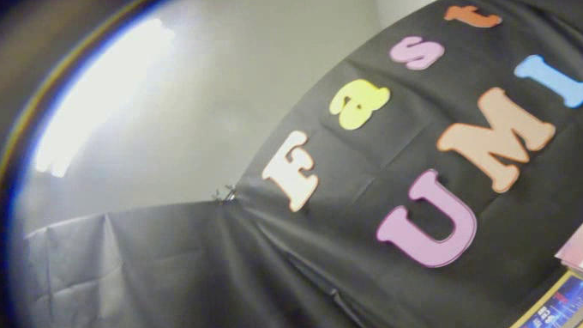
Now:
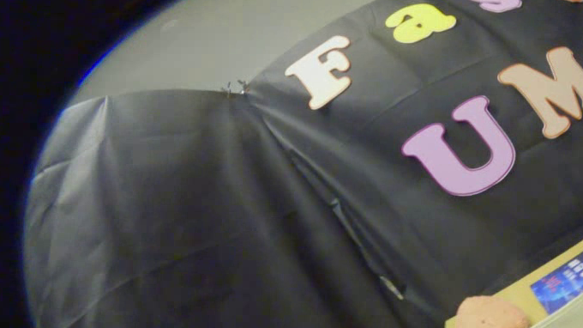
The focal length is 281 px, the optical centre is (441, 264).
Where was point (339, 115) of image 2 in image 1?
[317, 213]
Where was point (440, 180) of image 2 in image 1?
[415, 257]
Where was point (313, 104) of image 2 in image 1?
[293, 206]
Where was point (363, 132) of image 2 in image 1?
[341, 225]
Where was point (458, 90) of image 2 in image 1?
[408, 169]
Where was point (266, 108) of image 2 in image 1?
[256, 212]
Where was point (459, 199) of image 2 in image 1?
[437, 270]
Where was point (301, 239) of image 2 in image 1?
[311, 327]
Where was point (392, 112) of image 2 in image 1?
[359, 204]
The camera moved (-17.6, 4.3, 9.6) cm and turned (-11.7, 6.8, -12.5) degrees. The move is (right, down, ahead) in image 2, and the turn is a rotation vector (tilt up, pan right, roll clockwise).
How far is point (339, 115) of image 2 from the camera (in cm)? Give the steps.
Same point in image 1: (317, 213)
Lens distortion: too large to triangulate
Estimated depth: about 78.8 cm
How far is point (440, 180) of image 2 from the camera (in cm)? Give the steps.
Same point in image 1: (415, 257)
Lens distortion: too large to triangulate
Estimated depth: about 86.9 cm
